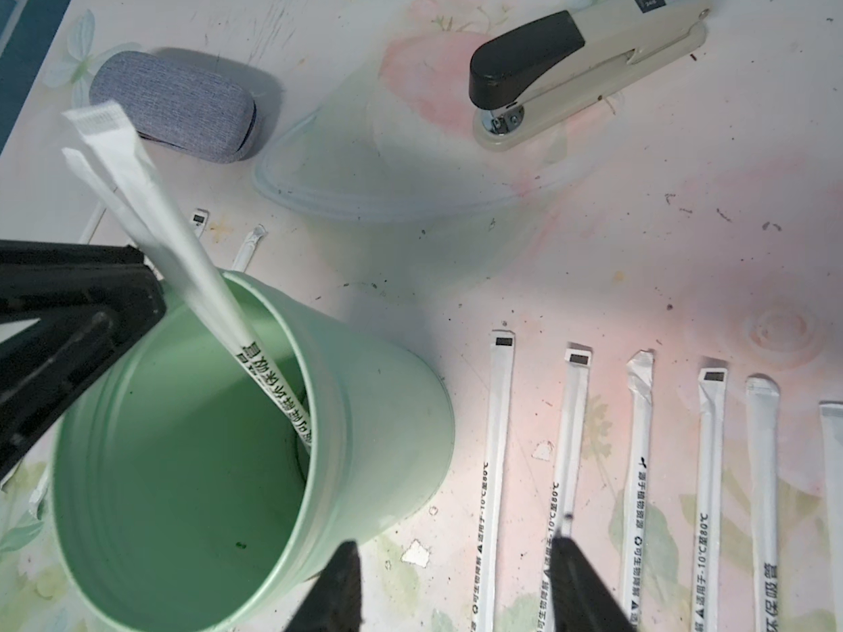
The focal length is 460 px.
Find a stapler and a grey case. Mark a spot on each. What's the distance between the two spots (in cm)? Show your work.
Stapler: pixel (570, 57), depth ≈ 26.5 cm
Grey case: pixel (187, 108), depth ≈ 35.1 cm
Difference across the image ≈ 27.1 cm
Depth difference = 35.1 - 26.5 = 8.6 cm
Distance = √(difference across the image² + depth difference²) = √(27.1² + 8.6²) = 28.4 cm
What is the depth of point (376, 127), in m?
0.34
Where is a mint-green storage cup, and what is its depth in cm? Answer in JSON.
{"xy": [168, 475], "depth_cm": 19.5}
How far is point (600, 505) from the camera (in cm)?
25.2
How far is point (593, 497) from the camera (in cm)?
25.3
